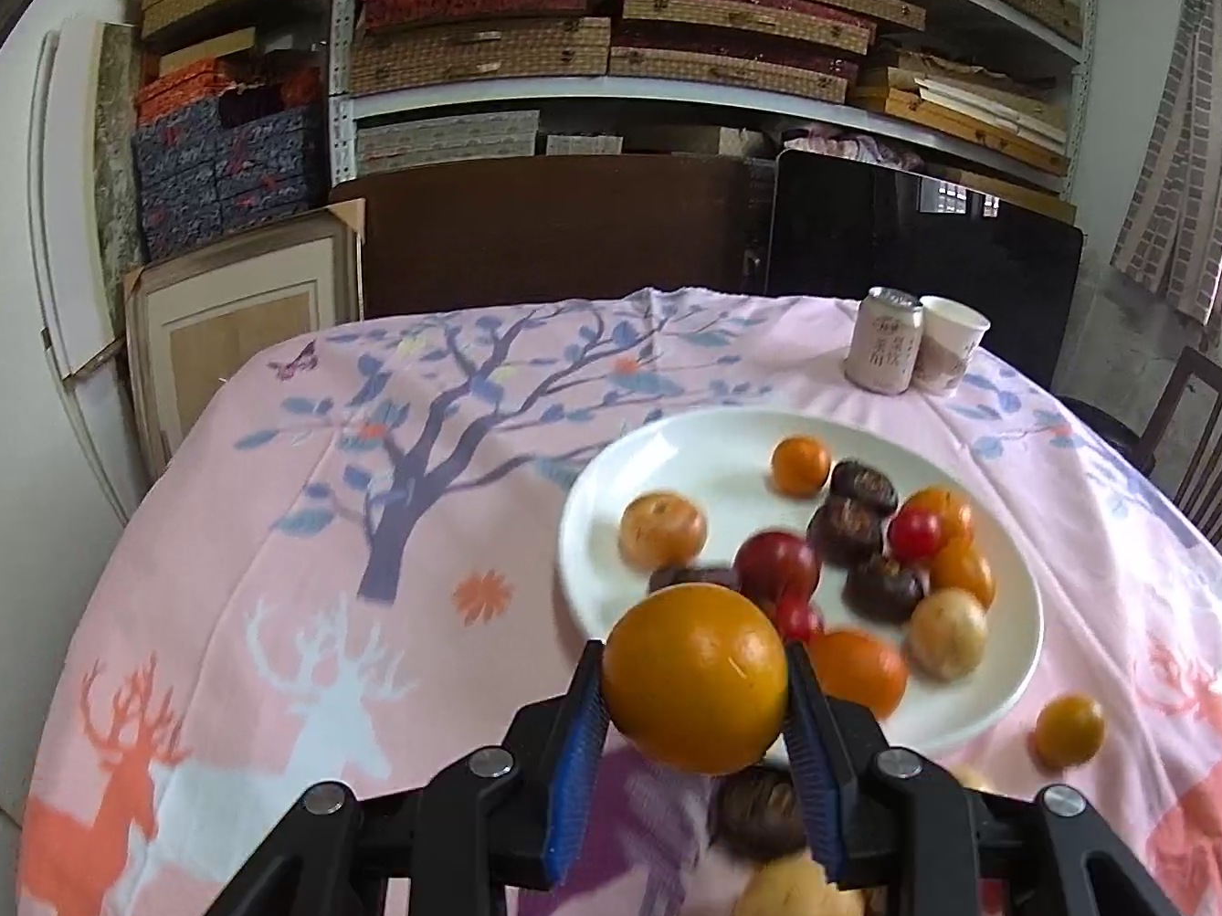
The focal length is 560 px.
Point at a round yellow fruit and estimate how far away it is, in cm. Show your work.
Position in the image: (692, 674)
Endpoints: (602, 670), (788, 686)
Apparent span = sqrt((788 - 602)^2 + (686 - 670)^2) = 187 px
Actual span: about 3.5 cm
Depth = focal length * actual span / apparent span = 560 * 3.5 / 187 = 10.5 cm
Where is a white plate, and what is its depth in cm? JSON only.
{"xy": [712, 456], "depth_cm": 35.9}
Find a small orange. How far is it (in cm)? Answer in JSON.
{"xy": [855, 666], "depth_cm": 20.4}
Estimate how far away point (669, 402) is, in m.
0.45
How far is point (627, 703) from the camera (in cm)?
10.0
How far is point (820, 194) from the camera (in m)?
1.04
